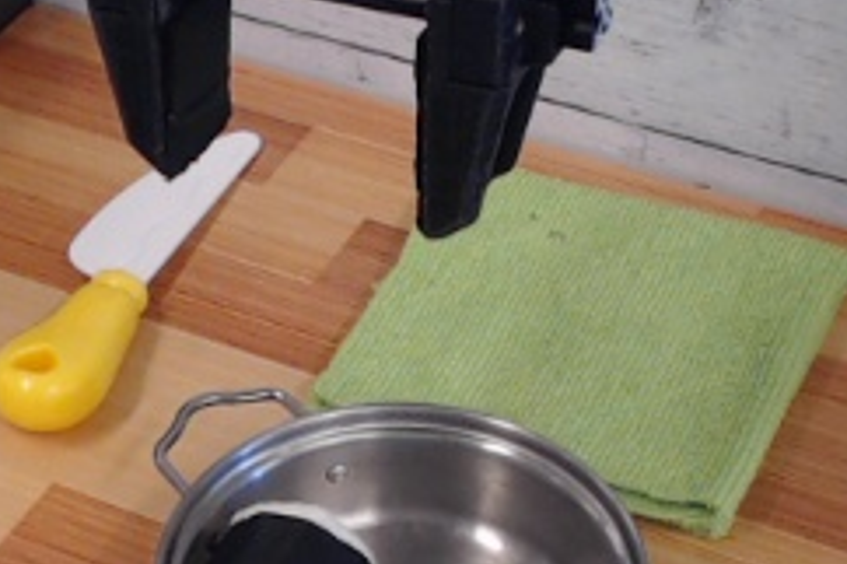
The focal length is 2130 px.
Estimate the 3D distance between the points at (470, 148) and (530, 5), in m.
0.03
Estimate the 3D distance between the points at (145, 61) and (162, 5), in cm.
1.1
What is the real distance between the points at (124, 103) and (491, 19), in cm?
7.7
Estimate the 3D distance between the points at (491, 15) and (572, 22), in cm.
1.5
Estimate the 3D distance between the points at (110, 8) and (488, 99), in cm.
7.1
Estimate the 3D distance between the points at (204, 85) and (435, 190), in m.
0.06
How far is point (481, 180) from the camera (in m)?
0.36
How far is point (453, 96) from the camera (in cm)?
35.4
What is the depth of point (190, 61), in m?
0.39
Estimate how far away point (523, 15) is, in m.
0.34
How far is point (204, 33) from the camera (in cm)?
39.1
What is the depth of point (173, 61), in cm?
38.2
